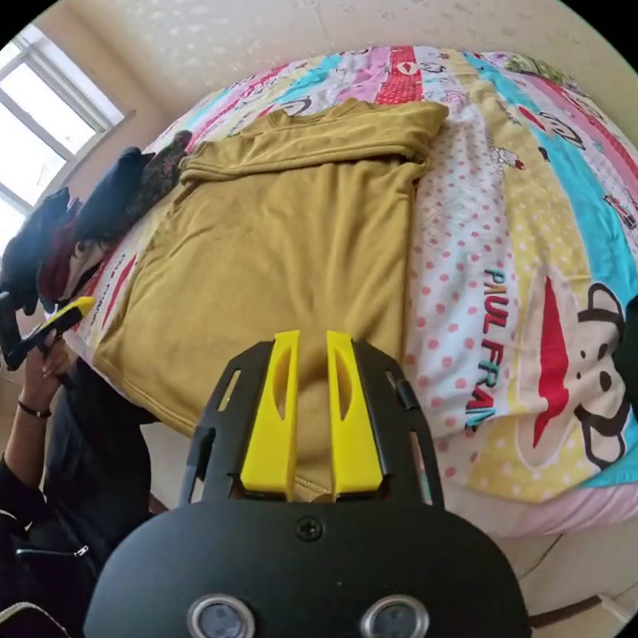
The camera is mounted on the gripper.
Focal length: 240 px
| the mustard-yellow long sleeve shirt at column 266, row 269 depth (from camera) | 0.266 metres |
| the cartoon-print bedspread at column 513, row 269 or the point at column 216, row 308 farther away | the point at column 216, row 308 |
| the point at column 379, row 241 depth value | 0.228 metres |
